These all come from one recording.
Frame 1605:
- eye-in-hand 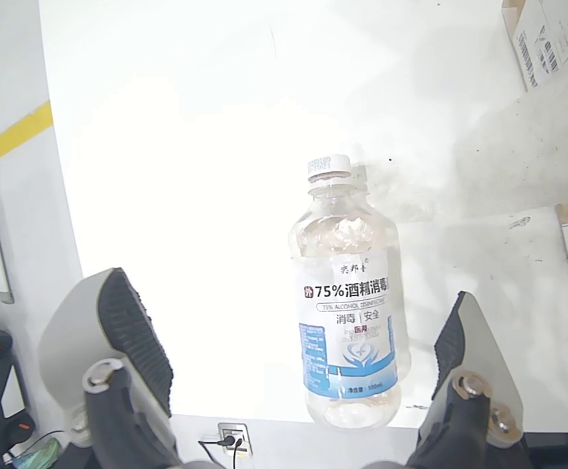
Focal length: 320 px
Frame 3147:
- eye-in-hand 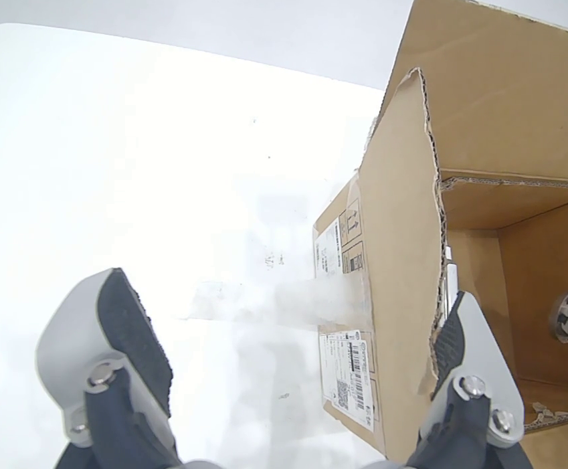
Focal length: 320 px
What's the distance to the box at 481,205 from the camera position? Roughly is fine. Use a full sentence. The depth of the box at 481,205 is 369 millimeters.
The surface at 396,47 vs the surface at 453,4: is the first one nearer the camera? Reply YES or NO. NO.
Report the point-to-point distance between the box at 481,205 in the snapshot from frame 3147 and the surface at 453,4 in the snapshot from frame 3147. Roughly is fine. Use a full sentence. Measured point to point, the box at 481,205 in the snapshot from frame 3147 and the surface at 453,4 in the snapshot from frame 3147 are 237 millimeters apart.
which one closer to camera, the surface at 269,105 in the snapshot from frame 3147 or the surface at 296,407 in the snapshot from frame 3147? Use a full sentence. Out of the surface at 269,105 in the snapshot from frame 3147 and the surface at 296,407 in the snapshot from frame 3147, closest to the camera is the surface at 296,407 in the snapshot from frame 3147.
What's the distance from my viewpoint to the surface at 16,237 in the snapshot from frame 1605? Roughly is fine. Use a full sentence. The scene depth at the surface at 16,237 in the snapshot from frame 1605 is 1398 millimeters.
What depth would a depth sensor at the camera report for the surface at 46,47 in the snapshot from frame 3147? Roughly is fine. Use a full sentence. The depth of the surface at 46,47 in the snapshot from frame 3147 is 423 millimeters.
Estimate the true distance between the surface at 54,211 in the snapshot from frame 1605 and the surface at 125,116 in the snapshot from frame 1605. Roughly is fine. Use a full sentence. Measured point to point, the surface at 54,211 in the snapshot from frame 1605 and the surface at 125,116 in the snapshot from frame 1605 are 1218 millimeters apart.
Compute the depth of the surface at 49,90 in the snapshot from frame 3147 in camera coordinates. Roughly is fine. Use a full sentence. The distance from the camera to the surface at 49,90 in the snapshot from frame 3147 comes out to 408 millimeters.
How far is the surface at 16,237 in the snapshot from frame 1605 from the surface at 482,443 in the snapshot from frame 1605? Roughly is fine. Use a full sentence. distance from the surface at 16,237 in the snapshot from frame 1605 to the surface at 482,443 in the snapshot from frame 1605 is roughly 1808 millimeters
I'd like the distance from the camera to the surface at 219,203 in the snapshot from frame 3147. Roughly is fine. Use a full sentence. From where the picture was taken, the surface at 219,203 in the snapshot from frame 3147 is about 411 millimeters away.
